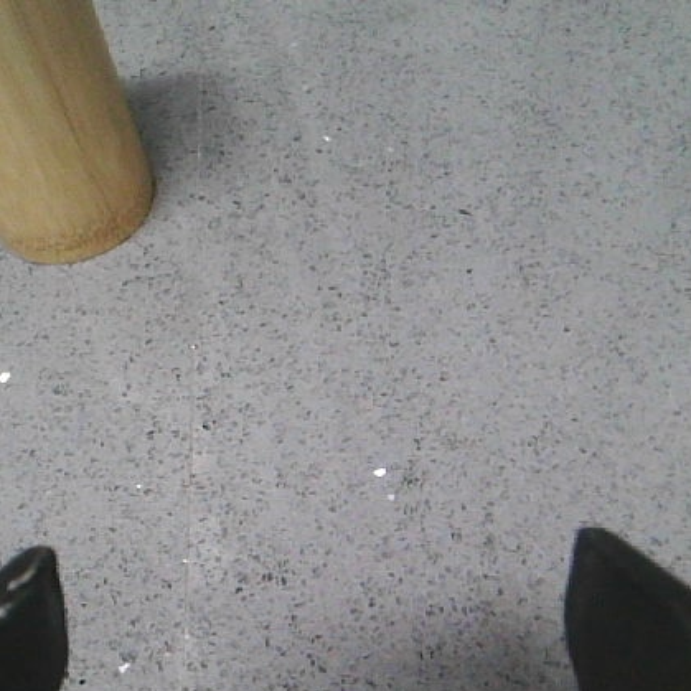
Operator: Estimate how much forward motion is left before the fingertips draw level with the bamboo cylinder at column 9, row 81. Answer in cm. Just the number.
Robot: 19.9
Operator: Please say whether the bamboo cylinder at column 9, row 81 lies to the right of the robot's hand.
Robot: No.
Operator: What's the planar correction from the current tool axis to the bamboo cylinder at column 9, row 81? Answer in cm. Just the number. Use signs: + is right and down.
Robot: [-10.8, -6.7]
